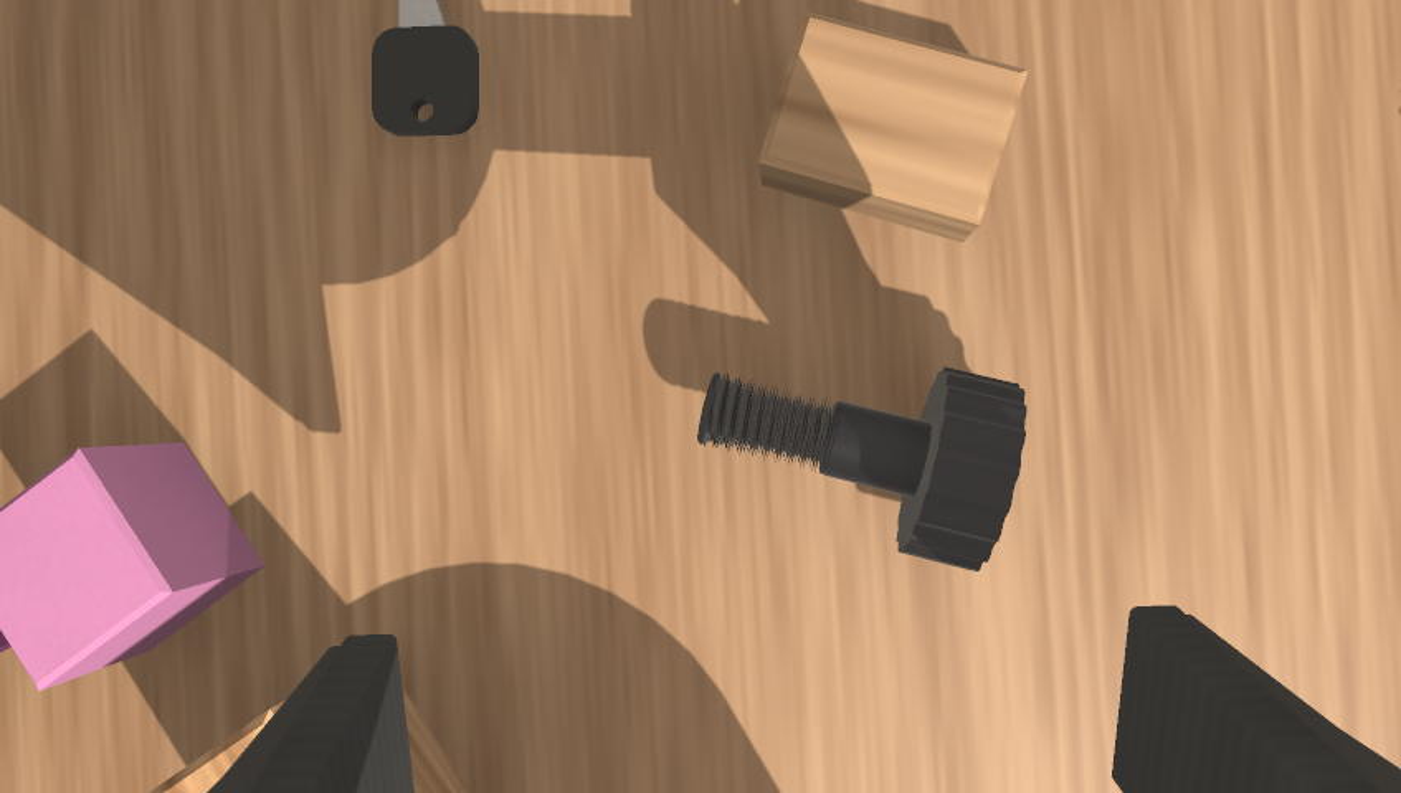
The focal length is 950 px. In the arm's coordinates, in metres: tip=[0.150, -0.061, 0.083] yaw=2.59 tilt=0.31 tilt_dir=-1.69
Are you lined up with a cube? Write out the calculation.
Cube: at (113, 557)
Going straight down, the gripper lands at: (777, 613)
Gap right in the image ≈ -0.099 m
Gap up in the image ≈ 0.014 m
Image right, in the arm's axes = (cos(yaw), sin(yaw)) = (cos(2.59), sin(2.59)) = (-0.852, 0.524)
Image up, in the arm's axes = (-sin(yaw), cos(yaw)) = (-0.524, -0.852)
Move = gap right × image right + gap up × image up = -0.099 × (-0.852, 0.524) + 0.014 × (-0.524, -0.852) = (0.077, -0.064) m
Goal = tip + move = (0.150, -0.061) + (0.077, -0.064) = (0.227, -0.125) m
Distance to move = √(0.077² + (-0.064)²) = 0.100 m
Lined up (within 0.02 m)? 0.100 ≥ 0.02, so no
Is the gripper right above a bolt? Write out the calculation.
Bolt: at (897, 453)
Going straight down, the gripper lands at: (777, 613)
Gap right in the image ≈ 0.019 m
Gap up in the image ≈ 0.027 m
Image right, in the arm's axes = (cos(yaw), sin(yaw)) = (cos(2.59), sin(2.59)) = (-0.852, 0.524)
Image up, in the arm's axes = (-sin(yaw), cos(yaw)) = (-0.524, -0.852)
Move = gap right × image right + gap up × image up = 0.019 × (-0.852, 0.524) + 0.027 × (-0.524, -0.852) = (-0.030, -0.013) m
Goal = tip + move = (0.150, -0.061) + (-0.030, -0.013) = (0.120, -0.074) m
Distance to move = √((-0.030)² + (-0.013)²) = 0.033 m
Lined up (within 0.02 m)? 0.033 ≥ 0.02, so no
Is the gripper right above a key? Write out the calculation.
Key: at (425, 73)
Going straight down, the gripper lands at: (777, 613)
Gap right in the image ≈ -0.058 m
Gap up in the image ≈ 0.094 m
Image right, in the arm's axes = (cos(yaw), sin(yaw)) = (cos(2.59), sin(2.59)) = (-0.852, 0.524)
Image up, in the arm's axes = (-sin(yaw), cos(yaw)) = (-0.524, -0.852)
Move = gap right × image right + gap up × image up = -0.058 × (-0.852, 0.524) + 0.094 × (-0.524, -0.852) = (0.000, -0.110) m
Goal = tip + move = (0.150, -0.061) + (0.000, -0.110) = (0.150, -0.171) m
Distance to move = √(0.000² + (-0.110)²) = 0.110 m
Lined up (within 0.02 m)? 0.110 ≥ 0.02, so no
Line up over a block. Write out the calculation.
Block: at (889, 126)
Going straight down, the gripper lands at: (777, 613)
Gap right in the image ≈ 0.019 m
Gap up in the image ≈ 0.075 m
Image right, in the arm's axes = (cos(yaw), sin(yaw)) = (cos(2.59), sin(2.59)) = (-0.852, 0.524)
Image up, in the arm's axes = (-sin(yaw), cos(yaw)) = (-0.524, -0.852)
Move = gap right × image right + gap up × image up = 0.019 × (-0.852, 0.524) + 0.075 × (-0.524, -0.852) = (-0.055, -0.054) m
Goal = tip + move = (0.150, -0.061) + (-0.055, -0.054) = (0.095, -0.115) m
Distance to move = √((-0.055)² + (-0.054)²) = 0.077 m
Lined up to begin with (within 0.02 m)? 0.077 ≥ 0.02, so no
